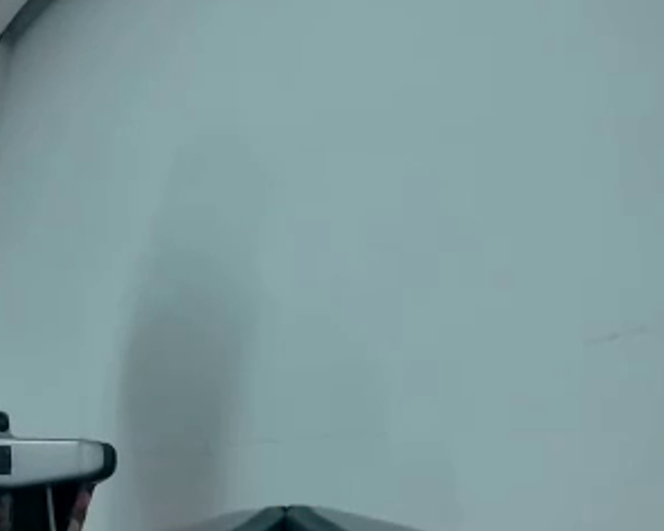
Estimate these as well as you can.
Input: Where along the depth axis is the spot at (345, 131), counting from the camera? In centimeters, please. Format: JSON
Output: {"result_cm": 52.5}
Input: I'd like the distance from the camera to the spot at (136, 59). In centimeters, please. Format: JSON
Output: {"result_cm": 73.9}
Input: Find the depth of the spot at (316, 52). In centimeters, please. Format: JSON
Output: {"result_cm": 56.6}
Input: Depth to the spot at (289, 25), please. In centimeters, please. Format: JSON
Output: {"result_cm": 59.5}
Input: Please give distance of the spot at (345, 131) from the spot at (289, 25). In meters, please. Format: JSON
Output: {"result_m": 0.276}
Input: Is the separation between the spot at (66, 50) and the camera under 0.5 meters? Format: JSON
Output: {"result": false}
